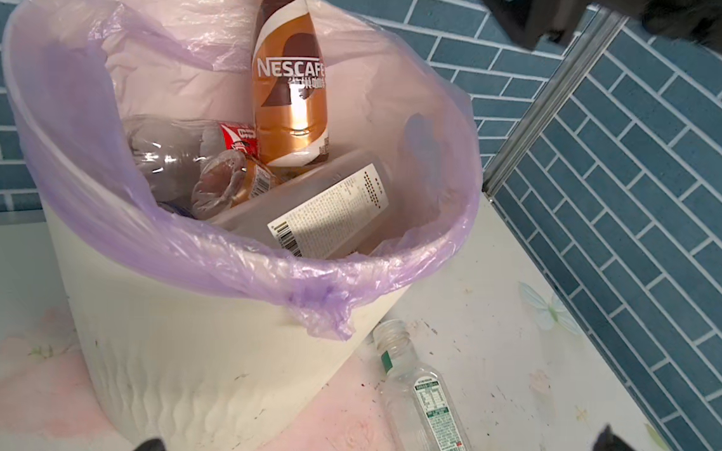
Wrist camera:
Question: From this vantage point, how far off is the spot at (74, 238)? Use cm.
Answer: 18.1 centimeters

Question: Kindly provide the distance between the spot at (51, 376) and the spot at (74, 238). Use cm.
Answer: 28.2 centimeters

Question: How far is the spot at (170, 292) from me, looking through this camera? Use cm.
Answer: 18.3 centimeters

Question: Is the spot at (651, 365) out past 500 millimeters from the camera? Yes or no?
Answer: yes

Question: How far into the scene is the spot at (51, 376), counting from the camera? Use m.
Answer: 0.388 meters

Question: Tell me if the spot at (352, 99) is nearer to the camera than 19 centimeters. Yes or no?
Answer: no

